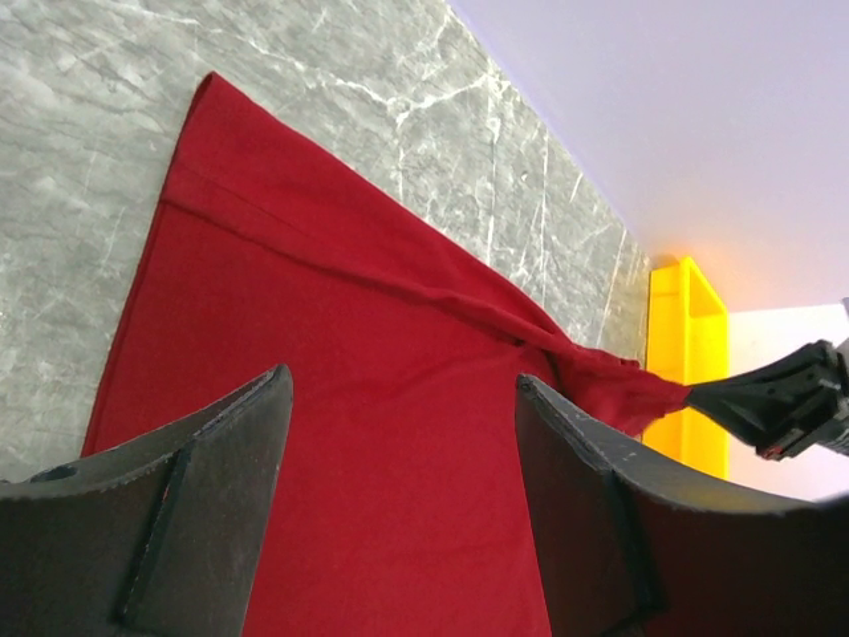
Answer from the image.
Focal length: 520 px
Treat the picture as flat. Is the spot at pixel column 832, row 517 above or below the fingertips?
Below.
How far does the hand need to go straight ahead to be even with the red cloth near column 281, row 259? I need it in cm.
16.2 cm.
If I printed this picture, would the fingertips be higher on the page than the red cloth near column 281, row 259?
No.
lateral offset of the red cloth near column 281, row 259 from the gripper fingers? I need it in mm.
87 mm to the left.
